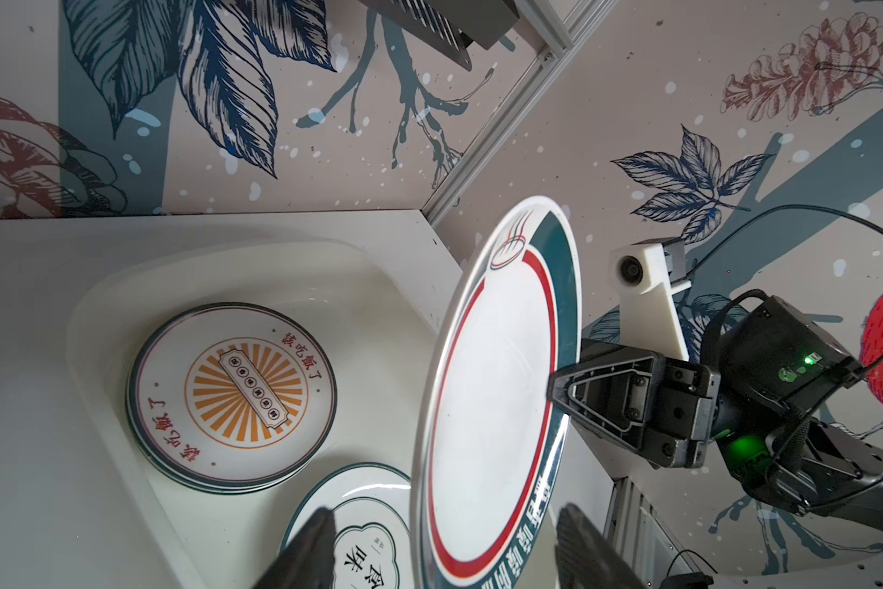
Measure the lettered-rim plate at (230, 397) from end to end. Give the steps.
True size ≈ 18.1 cm
Endpoints: (193, 488), (268, 308)
Size in the image = sqrt((268 - 193)^2 + (488 - 308)^2) = 195 px
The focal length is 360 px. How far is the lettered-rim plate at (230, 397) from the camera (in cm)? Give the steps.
Distance from the camera = focal length * true size / size in the image = 360 * 18.1 / 195 = 33.4 cm
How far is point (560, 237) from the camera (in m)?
0.187
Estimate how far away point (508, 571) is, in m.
0.182
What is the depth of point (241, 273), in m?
0.386
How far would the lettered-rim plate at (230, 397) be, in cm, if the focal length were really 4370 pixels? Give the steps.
Distance from the camera = focal length * true size / size in the image = 4370 * 18.1 / 195 = 405.6 cm
